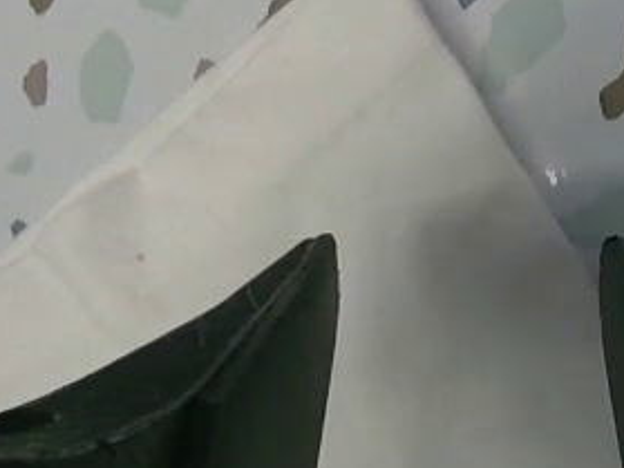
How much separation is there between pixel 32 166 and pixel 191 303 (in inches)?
2.21

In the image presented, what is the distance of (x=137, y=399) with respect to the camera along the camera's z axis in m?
0.086

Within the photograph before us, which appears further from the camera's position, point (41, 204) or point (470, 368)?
point (41, 204)

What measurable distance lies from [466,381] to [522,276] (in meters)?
0.024

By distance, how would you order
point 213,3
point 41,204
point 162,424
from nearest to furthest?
point 162,424 → point 213,3 → point 41,204

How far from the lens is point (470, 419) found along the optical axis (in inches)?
6.55

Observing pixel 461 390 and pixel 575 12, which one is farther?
pixel 461 390

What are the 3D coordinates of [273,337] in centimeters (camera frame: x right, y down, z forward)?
(-0.4, 1.2, 10.6)

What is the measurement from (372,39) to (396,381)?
6.7 centimetres

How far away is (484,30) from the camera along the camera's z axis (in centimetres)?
15.5

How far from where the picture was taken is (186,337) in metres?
0.104

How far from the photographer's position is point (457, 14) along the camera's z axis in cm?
15.7

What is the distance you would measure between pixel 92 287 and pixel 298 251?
9.2cm

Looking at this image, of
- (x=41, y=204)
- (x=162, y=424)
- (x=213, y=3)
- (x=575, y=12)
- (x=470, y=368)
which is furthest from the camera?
(x=41, y=204)

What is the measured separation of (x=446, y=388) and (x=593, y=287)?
36 mm

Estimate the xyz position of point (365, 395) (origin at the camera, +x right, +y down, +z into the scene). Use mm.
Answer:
(11, 32, 180)

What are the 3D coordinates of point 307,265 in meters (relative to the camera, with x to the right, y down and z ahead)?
(0.000, 0.004, 0.130)

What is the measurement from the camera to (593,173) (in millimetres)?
147

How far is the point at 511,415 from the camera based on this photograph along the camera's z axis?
0.162m

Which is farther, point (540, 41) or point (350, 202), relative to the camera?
point (350, 202)

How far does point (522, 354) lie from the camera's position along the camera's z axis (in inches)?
6.26

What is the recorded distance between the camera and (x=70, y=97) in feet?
0.706
